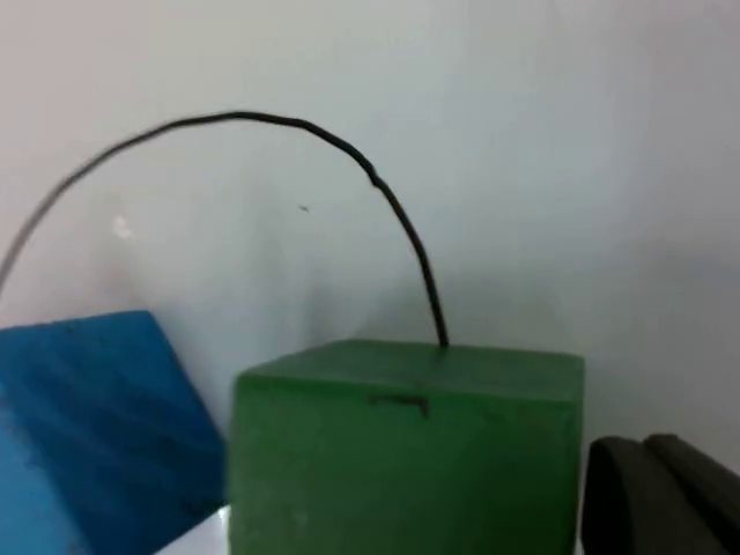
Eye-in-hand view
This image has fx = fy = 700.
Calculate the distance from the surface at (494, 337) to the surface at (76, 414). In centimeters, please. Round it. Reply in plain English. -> Approximately 8 cm.
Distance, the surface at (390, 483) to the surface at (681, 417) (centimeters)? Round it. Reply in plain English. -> I get 7 cm.
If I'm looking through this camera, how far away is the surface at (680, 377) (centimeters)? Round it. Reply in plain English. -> About 13 cm.
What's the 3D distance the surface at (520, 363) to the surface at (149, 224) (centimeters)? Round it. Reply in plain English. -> Around 10 cm, point to point.
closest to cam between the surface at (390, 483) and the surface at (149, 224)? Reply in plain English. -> I'd say the surface at (390, 483).
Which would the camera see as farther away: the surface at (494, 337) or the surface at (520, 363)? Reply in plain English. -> The surface at (494, 337) is further.
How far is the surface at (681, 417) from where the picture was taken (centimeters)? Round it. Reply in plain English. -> Somewhere near 13 cm.
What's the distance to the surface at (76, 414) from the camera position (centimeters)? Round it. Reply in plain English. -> It's roughly 13 cm from the lens.
